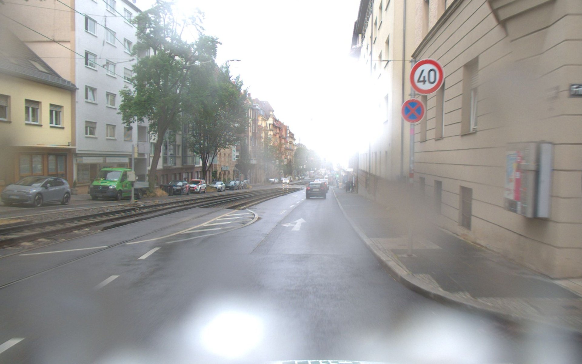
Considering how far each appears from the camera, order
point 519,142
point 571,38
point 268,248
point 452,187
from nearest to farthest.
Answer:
point 571,38 < point 519,142 < point 268,248 < point 452,187

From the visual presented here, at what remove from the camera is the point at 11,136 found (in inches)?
1200

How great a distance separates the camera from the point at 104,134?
4201cm

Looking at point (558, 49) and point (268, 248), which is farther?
point (268, 248)

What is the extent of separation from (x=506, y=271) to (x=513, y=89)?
3275 millimetres

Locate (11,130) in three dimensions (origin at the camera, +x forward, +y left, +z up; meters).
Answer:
(30.47, 17.72, 2.89)

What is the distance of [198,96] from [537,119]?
3620 cm

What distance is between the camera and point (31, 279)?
23.7ft

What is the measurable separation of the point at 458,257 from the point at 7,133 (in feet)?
98.8

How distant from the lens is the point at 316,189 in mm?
42384

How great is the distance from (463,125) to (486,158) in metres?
1.88

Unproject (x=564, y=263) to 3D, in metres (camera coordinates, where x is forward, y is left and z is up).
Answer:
(6.65, -3.65, -1.09)

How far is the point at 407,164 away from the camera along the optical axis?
2355 cm

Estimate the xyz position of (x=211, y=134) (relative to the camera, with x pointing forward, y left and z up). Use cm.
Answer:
(6295, 1081, 547)

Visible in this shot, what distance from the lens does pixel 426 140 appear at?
1625 cm

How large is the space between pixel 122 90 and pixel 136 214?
21.2 m

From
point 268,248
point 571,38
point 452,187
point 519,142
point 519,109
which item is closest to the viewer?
point 571,38

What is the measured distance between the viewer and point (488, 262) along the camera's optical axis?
7.78 meters

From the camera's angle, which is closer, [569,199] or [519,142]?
[569,199]

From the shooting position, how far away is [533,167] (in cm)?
688

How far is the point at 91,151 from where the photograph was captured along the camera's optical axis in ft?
131

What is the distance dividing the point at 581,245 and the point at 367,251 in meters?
3.98
